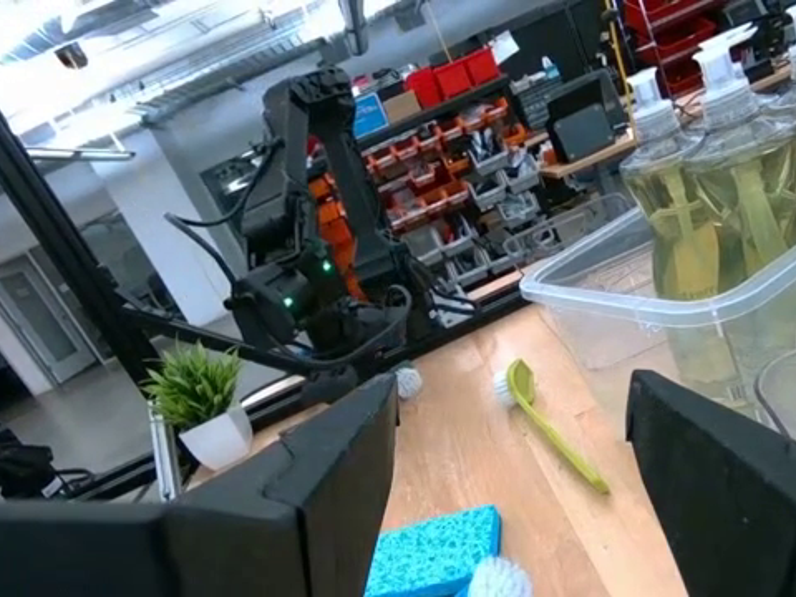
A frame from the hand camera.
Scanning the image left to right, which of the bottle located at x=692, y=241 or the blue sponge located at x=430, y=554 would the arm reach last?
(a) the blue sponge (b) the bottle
b
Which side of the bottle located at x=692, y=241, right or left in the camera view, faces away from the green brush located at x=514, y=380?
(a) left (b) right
b
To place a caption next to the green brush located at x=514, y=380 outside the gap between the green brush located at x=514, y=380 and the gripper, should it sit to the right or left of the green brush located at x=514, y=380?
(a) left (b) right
b
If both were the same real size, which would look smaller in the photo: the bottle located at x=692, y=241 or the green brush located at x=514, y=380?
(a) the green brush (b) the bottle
a
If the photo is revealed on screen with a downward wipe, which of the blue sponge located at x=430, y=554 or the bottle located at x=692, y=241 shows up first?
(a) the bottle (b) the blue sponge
a
